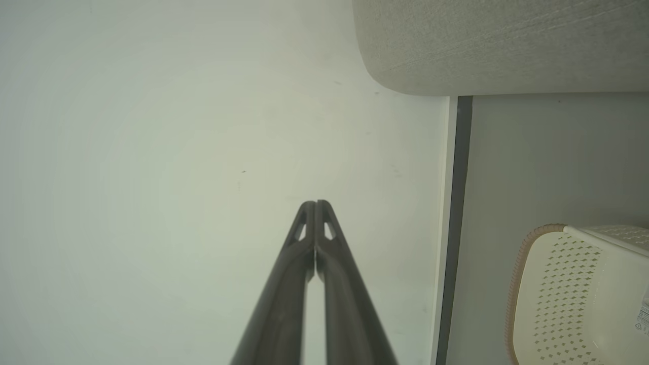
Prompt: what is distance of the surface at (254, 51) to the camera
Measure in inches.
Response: 20.1 inches

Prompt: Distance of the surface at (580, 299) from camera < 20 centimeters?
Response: no

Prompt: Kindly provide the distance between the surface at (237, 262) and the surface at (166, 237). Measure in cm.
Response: 18.3 centimeters

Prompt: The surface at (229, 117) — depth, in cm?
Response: 54.3 centimeters

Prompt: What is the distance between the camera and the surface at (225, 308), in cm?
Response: 68.1 centimeters

